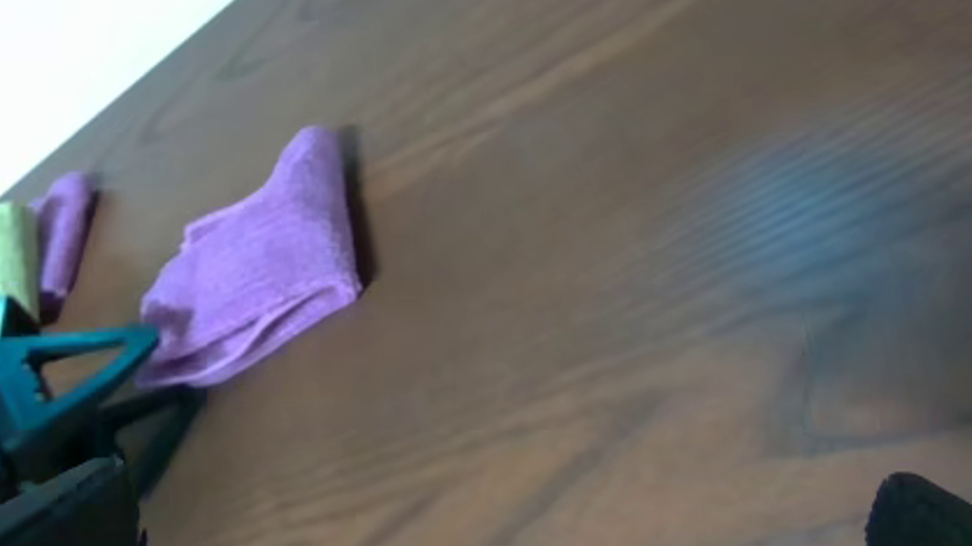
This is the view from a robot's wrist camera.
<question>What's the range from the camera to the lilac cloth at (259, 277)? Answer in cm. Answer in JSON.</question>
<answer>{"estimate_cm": 43.7}</answer>
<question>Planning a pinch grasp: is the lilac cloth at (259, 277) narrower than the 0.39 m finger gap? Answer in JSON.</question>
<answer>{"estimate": true}</answer>
